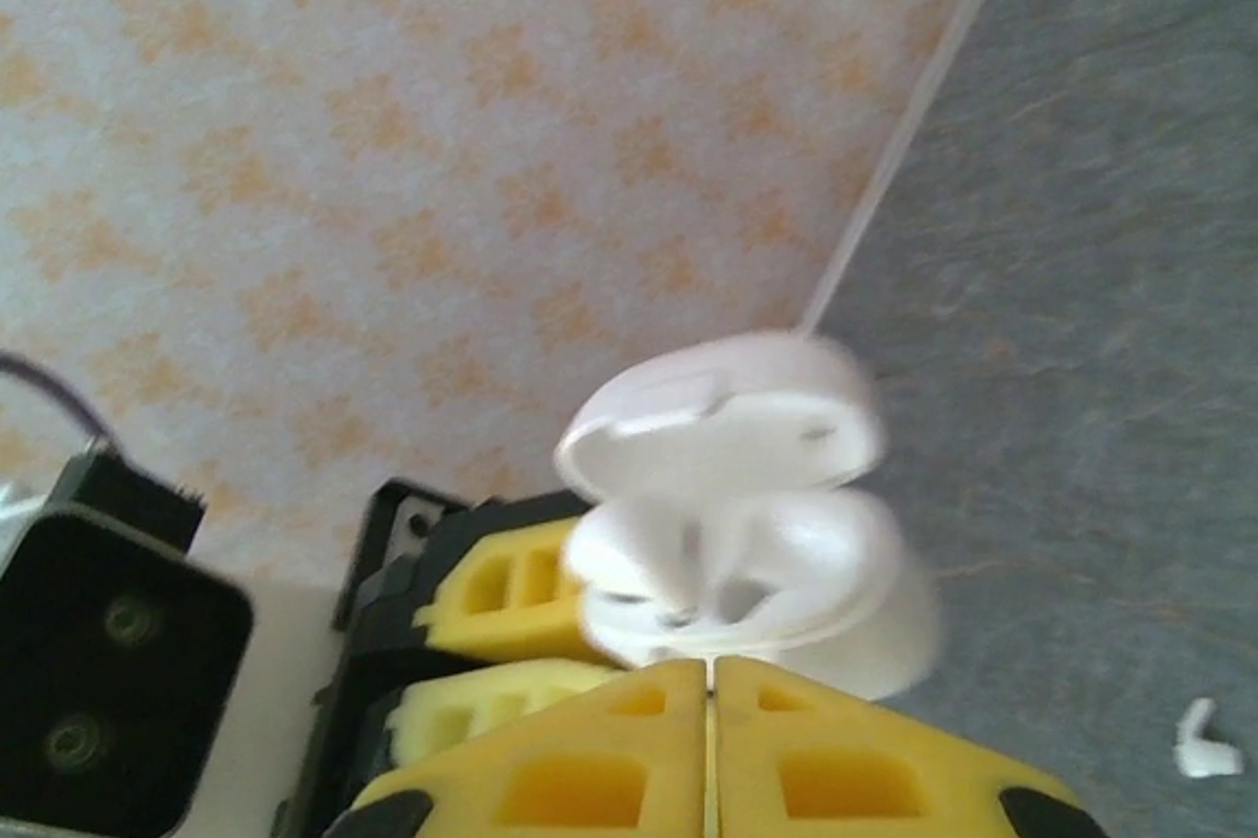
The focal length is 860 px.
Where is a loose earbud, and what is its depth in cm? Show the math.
Location: (1200, 742)
Opposite edges: (1204, 698), (1210, 774)
Apparent size = √((1210 − 1204)² + (774 − 698)²) = 76 px
Real size ≈ 3.1 cm
Distance = focal length × real size / apparent size = 860 × 3.1 / 76 = 35.1 cm
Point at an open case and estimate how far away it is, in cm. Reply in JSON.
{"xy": [758, 559], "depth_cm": 10.7}
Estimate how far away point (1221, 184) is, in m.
0.45
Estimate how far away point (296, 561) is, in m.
0.63
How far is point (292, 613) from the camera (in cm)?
15.8
